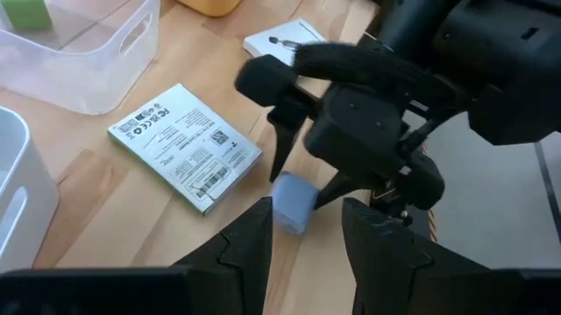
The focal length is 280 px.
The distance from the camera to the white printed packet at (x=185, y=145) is 25 cm.
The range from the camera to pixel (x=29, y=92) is 24 cm.
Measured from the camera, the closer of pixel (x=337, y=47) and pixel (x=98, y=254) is pixel (x=337, y=47).
